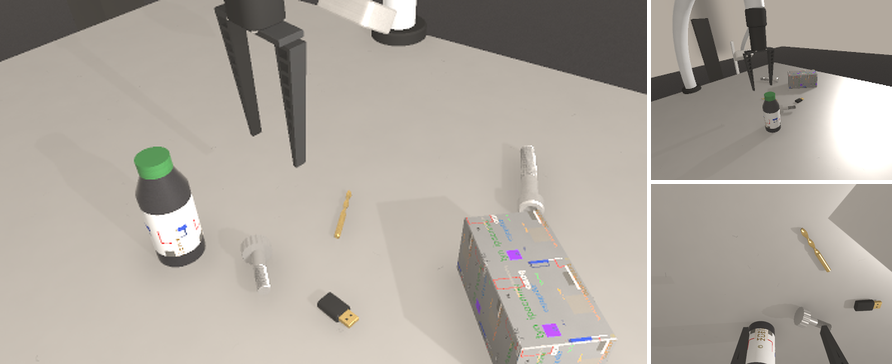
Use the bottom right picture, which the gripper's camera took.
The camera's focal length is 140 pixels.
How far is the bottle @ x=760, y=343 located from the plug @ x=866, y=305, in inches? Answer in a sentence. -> The segment joining the bottle @ x=760, y=343 and the plug @ x=866, y=305 has a length of 6.5 in.
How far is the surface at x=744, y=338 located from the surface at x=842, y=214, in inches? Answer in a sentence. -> The segment joining the surface at x=744, y=338 and the surface at x=842, y=214 has a length of 6.3 in.
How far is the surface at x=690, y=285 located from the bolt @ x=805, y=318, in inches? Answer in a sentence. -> The segment joining the surface at x=690, y=285 and the bolt @ x=805, y=318 has a length of 6.8 in.
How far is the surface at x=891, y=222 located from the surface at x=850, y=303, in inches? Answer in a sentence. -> The segment joining the surface at x=891, y=222 and the surface at x=850, y=303 has a length of 4.7 in.
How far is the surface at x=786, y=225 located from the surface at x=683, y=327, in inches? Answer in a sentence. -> The segment joining the surface at x=786, y=225 and the surface at x=683, y=327 has a length of 9.6 in.
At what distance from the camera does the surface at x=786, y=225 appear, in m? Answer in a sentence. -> In camera coordinates, the surface at x=786, y=225 has a depth of 0.166 m.
